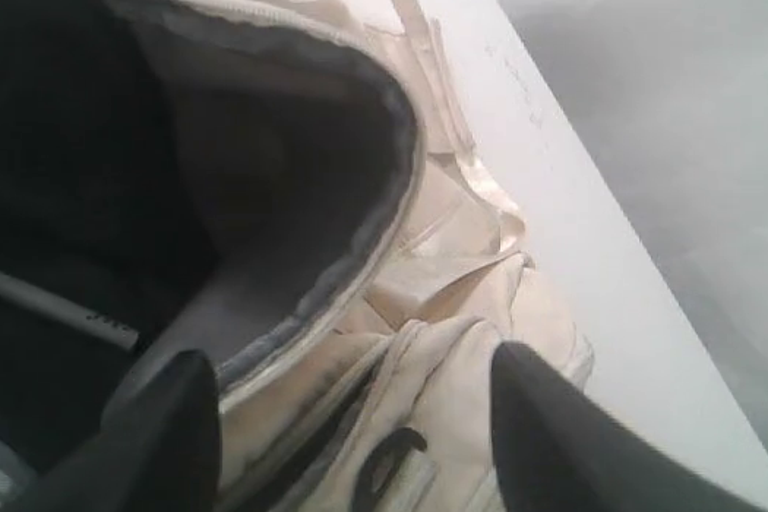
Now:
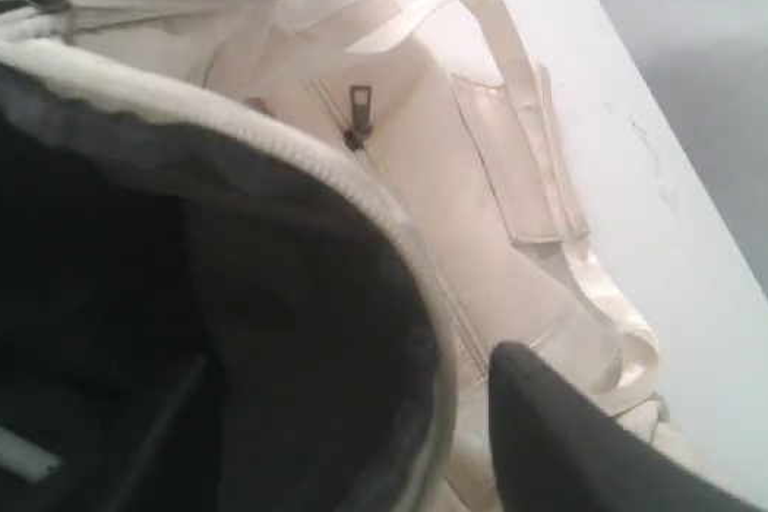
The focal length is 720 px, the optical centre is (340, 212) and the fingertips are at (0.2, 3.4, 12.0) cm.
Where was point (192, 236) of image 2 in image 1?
[184, 142]
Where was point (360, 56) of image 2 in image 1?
[297, 7]
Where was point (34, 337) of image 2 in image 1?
[69, 223]
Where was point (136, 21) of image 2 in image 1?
out of view
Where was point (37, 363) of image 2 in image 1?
[71, 244]
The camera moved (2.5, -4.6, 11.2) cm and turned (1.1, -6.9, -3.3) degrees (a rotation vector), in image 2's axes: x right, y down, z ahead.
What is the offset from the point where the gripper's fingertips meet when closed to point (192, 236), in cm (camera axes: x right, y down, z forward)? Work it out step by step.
In image 1: (184, 142)
Lens distortion: small
With the camera's turn undone = (184, 142) rotated by (-1.1, 6.9, 3.3) degrees = (277, 151)
Disparity in x = 277 - 192 = 85 px
Pixels from centre = 277 - 340 = -63 px
Depth = (focal length × move right - pixels from centre × move ahead) / disparity = (720 × 2.5 - (-63) × 11.2) / 85 = (1800 - (-705.6)) / 85 = 2505.6 / 85 = 29.5 cm
Right of the camera = (x - centre x) × depth / focal length = (192 - 340) × 29.5 / 720 = -6.1 cm
Down from the camera = (y - centre y) × depth / focal length = (236 - 212) × 29.5 / 720 = 1.0 cm
From the fingertips = (right, down, depth) - fingertips = (-6.1, 1.0, 29.5) - (0.2, 3.4, 12.0) = (-6.3, -2.4, 17.5) cm
Is that point where the fingertips would close? no
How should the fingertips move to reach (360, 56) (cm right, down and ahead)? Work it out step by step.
In image 1: (297, 7)
Lens distortion: small
With the camera's turn undone = (297, 7) rotated by (-1.1, 6.9, 3.3) degrees = (395, 22)
Disparity in x = 395 - 360 = 35 px
Pixels from centre = 395 - 340 = 55 px
Depth = (focal length × move right - pixels from centre × move ahead) / disparity = (720 × 2.5 - 55 × 11.2) / 35 = (1800 - 616) / 35 = 1184 / 35 = 33.8 cm
Right of the camera = (x - centre x) × depth / focal length = (360 - 340) × 33.8 / 720 = 0.9 cm
Down from the camera = (y - centre y) × depth / focal length = (56 - 212) × 33.8 / 720 = -7.3 cm
From the fingertips = (right, down, depth) - fingertips = (0.9, -7.3, 33.8) - (0.2, 3.4, 12.0) = (0.7, -10.7, 21.8) cm
Is that point where the fingertips would close? no
